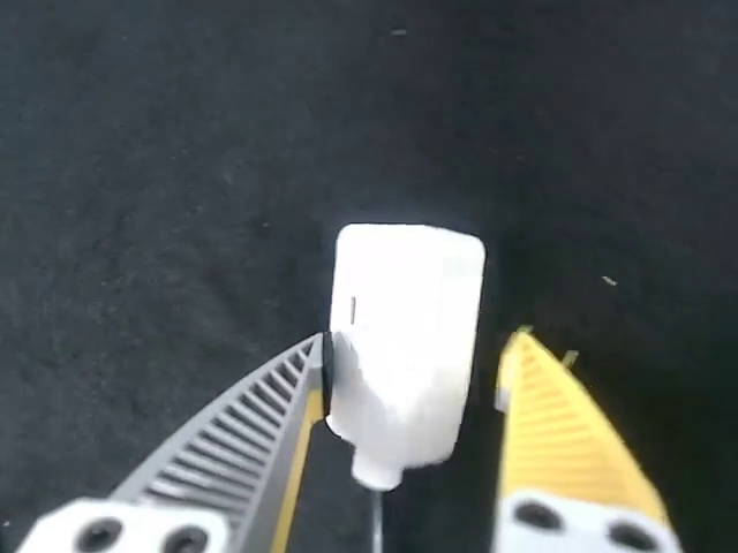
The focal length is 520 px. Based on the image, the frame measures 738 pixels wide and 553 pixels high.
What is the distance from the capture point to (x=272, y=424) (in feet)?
0.323

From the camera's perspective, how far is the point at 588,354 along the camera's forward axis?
0.131 metres

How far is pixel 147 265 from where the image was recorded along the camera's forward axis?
0.146 m

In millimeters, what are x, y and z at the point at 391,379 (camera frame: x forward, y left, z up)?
(110, -7, -23)

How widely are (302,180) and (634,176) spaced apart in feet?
0.280

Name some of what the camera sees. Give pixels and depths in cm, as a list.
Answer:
- tabletop (140, 138): 15.0 cm
- plug (406, 312): 10.9 cm

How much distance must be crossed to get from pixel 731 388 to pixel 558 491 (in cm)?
7.1

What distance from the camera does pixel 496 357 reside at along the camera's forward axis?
13.3 centimetres

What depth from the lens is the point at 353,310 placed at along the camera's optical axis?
11.5 cm

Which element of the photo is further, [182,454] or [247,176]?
[247,176]

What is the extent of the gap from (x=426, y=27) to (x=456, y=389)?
0.315 ft

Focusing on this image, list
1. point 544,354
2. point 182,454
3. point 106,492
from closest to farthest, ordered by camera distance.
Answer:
point 182,454
point 544,354
point 106,492

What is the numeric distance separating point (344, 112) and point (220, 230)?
4.7cm

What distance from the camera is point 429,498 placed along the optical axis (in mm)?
132

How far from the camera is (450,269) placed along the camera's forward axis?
0.358 ft

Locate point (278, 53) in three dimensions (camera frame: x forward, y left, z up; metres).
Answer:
(0.147, 0.022, 0.060)

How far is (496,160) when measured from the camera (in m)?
0.137
